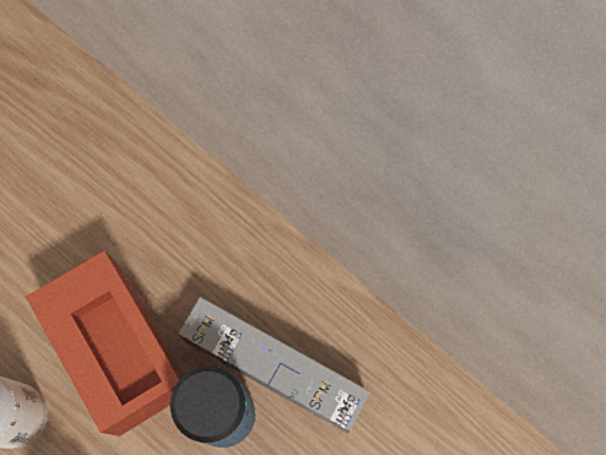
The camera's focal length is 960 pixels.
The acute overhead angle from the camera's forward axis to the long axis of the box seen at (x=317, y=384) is 59°.
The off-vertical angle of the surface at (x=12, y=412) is 1°.
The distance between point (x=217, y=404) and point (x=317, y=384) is 10.7 cm.
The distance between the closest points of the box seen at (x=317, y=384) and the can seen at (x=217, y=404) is 1.0 cm.
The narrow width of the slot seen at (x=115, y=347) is 3.5 cm.
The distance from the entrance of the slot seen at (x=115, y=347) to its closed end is 2.4 cm.
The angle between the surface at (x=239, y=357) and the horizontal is 1°.
